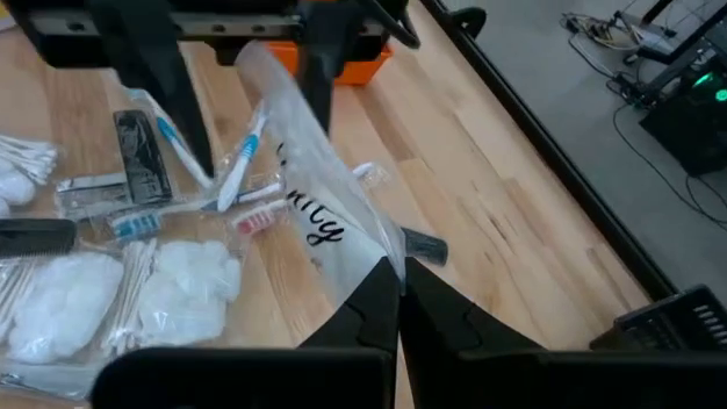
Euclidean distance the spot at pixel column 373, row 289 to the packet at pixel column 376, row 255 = 26 millimeters
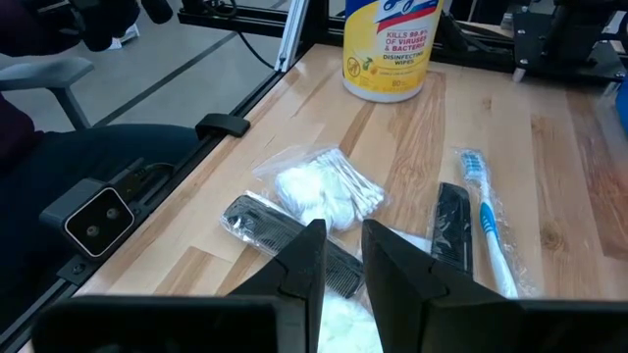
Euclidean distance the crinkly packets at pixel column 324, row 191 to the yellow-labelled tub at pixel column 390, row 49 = 193 millimeters
